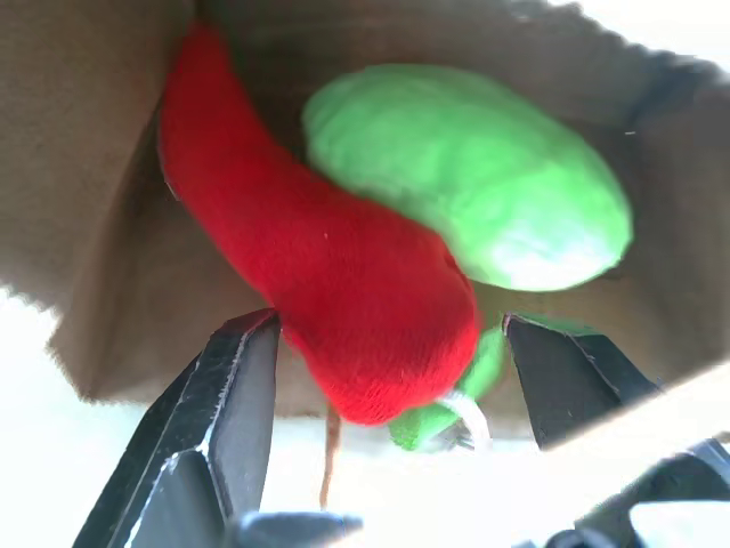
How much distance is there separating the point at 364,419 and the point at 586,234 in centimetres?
7.8

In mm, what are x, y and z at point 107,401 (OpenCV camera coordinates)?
(-69, 35, 123)

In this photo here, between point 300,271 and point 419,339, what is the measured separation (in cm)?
3.2

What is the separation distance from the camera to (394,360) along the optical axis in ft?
0.30

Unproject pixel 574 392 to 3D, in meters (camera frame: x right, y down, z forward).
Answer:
(0.038, 0.021, 0.077)

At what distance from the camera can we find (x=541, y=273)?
124mm

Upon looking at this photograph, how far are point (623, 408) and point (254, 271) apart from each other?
81 millimetres

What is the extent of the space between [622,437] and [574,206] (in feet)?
0.24

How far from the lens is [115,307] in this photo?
0.434 feet

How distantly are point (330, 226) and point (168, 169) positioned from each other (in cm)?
5.5

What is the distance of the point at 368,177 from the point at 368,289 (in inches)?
1.66

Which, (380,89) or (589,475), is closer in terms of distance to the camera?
(589,475)

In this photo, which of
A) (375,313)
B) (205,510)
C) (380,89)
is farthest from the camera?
(380,89)

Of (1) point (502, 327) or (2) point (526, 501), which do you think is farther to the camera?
(1) point (502, 327)

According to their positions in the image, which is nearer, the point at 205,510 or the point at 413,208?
the point at 205,510

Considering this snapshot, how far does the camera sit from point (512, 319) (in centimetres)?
10.3

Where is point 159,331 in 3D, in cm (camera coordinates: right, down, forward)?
(-5.9, 1.7, 13.3)

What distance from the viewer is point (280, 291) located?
0.11 metres

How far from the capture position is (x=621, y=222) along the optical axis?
0.13 metres

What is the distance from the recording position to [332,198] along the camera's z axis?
11.2 centimetres

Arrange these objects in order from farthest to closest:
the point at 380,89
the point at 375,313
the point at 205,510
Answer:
1. the point at 380,89
2. the point at 375,313
3. the point at 205,510

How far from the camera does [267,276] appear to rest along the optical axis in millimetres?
108

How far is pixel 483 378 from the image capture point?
4.46 inches
